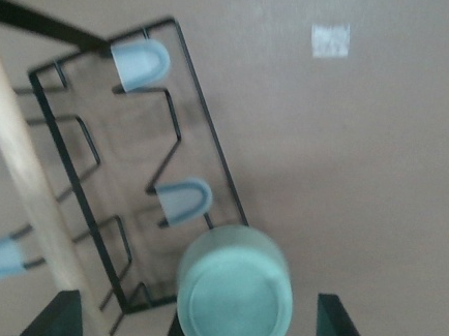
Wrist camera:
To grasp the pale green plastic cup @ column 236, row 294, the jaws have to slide right.
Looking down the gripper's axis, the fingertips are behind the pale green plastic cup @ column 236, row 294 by 4 centimetres.
